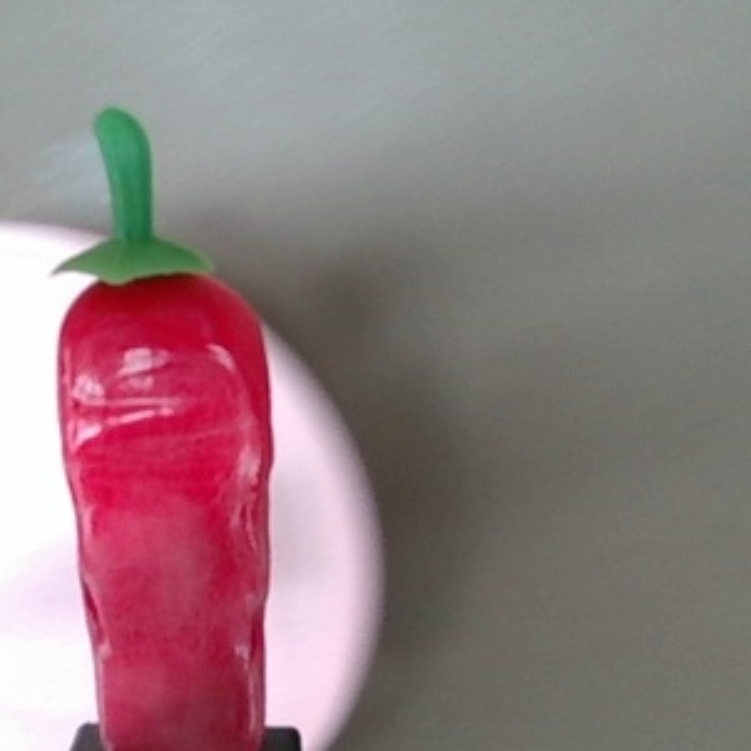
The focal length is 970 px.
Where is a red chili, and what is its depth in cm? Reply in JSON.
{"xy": [165, 389], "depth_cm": 12.5}
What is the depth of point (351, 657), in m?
0.268
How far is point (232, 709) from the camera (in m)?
0.138
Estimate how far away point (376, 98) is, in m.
0.251
